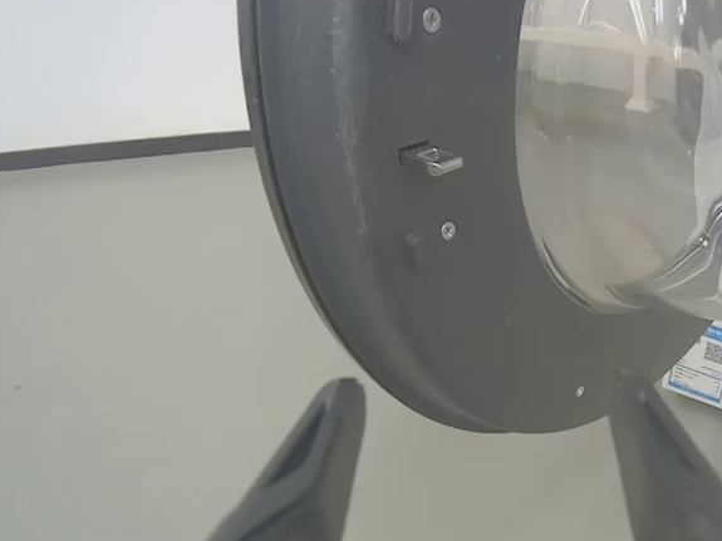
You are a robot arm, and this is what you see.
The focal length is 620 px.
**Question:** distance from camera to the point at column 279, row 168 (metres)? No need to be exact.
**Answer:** Approximately 0.22 metres

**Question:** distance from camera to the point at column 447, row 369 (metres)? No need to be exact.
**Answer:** Approximately 0.28 metres

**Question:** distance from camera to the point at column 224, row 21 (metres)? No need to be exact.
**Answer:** Approximately 1.43 metres

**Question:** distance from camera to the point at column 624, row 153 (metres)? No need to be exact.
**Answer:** Approximately 0.24 metres

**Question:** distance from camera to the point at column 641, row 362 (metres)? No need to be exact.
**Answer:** Approximately 0.38 metres

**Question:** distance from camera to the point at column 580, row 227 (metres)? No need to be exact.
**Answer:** Approximately 0.27 metres

